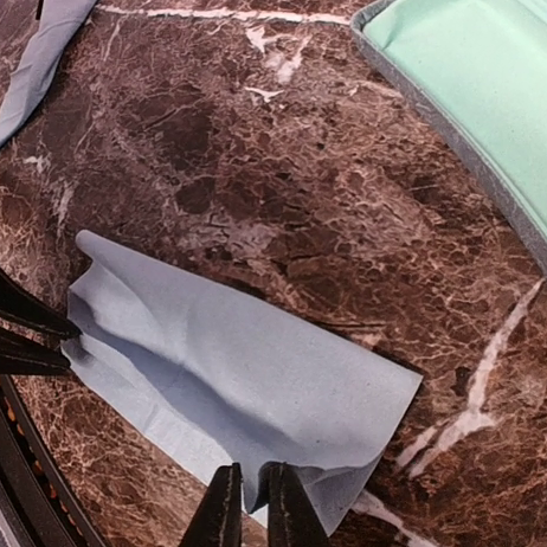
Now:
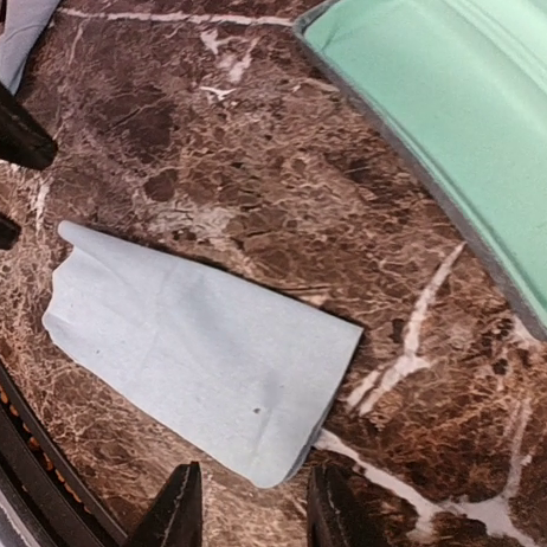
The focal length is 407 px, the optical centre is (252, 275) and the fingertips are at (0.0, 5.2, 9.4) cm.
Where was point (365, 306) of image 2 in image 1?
[425, 350]
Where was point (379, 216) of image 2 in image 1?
[447, 243]
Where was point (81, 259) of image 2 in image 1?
[99, 274]
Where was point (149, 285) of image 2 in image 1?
[174, 310]
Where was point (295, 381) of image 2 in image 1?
[336, 435]
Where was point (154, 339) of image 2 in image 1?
[176, 371]
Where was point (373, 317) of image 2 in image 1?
[434, 364]
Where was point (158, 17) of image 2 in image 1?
[200, 13]
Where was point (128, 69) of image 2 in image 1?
[165, 67]
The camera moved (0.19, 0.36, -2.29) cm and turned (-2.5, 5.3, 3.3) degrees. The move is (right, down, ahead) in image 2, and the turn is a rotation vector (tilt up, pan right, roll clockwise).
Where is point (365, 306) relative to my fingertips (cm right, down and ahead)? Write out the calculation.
Match in image 1: (425, 350)
Lens distortion: too large to triangulate
Depth by eye ≈ 13.9 cm
Right of the camera = (x - centre x) · depth / focal length = (365 - 252) · 13.9 / 407 = 3.9 cm
Down from the camera = (y - centre y) · depth / focal length = (306 - 275) · 13.9 / 407 = 1.1 cm
From the fingertips = (right, down, depth) - fingertips = (3.9, 1.1, 13.9) - (0.0, 5.2, 9.4) = (3.9, -4.1, 4.5) cm
Is that point where the fingertips would close? no
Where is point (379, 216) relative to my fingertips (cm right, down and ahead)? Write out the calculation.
Match in image 1: (447, 243)
Lens distortion: too large to triangulate
Depth by eye ≈ 14.2 cm
Right of the camera ≈ 4.6 cm
Down from the camera ≈ -2.2 cm
From the fingertips = (right, down, depth) - fingertips = (4.6, -2.2, 14.2) - (0.0, 5.2, 9.4) = (4.6, -7.4, 4.8) cm
Is that point where the fingertips would close? no
